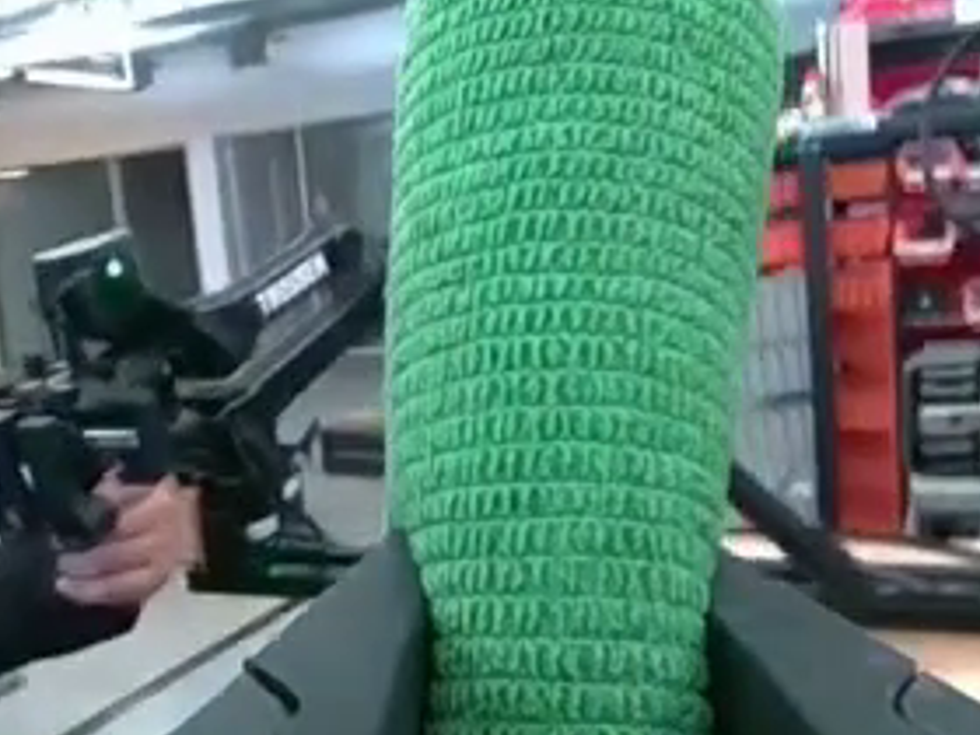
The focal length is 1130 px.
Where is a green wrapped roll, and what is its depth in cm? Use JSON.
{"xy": [568, 411], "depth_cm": 8.9}
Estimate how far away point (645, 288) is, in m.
0.092
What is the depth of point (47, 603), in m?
0.822
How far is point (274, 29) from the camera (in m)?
5.239
